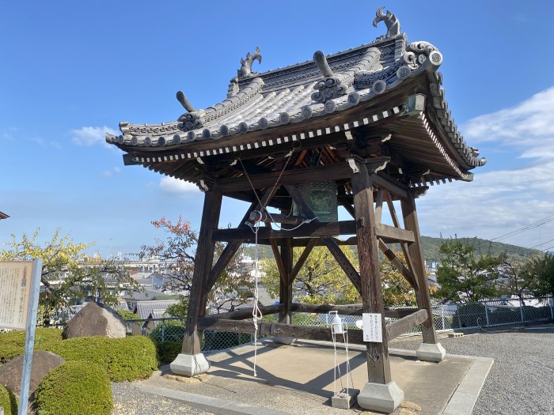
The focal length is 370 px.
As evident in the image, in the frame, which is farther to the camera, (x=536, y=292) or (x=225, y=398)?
(x=536, y=292)

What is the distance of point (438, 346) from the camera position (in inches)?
284

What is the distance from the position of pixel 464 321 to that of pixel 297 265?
8.33 meters

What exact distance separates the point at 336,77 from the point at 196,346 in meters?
4.94

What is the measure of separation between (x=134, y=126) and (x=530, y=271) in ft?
58.1

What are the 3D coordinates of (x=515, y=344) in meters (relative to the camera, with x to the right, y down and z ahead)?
(6.26, 3.59, 9.66)

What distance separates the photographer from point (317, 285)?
611 inches

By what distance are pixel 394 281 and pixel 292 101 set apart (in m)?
10.3

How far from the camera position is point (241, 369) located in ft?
22.6

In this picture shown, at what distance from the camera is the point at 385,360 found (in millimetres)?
4891

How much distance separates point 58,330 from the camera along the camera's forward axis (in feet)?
28.2

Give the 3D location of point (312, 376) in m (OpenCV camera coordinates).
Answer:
(0.61, 2.93, 6.38)

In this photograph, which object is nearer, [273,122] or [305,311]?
[273,122]

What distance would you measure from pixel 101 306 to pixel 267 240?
13.6ft

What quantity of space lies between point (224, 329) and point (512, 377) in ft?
16.1

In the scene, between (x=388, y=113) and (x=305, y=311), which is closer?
(x=388, y=113)

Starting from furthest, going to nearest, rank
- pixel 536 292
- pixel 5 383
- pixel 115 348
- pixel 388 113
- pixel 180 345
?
pixel 536 292, pixel 180 345, pixel 115 348, pixel 5 383, pixel 388 113

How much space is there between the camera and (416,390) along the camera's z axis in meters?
5.52

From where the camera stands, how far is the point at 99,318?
796 cm

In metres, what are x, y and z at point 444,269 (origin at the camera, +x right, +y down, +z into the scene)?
(6.79, 2.50, 14.95)

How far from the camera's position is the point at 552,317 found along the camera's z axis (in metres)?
15.2

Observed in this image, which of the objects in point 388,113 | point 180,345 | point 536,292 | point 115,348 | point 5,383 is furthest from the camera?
point 536,292

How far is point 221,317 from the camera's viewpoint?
6.73 metres
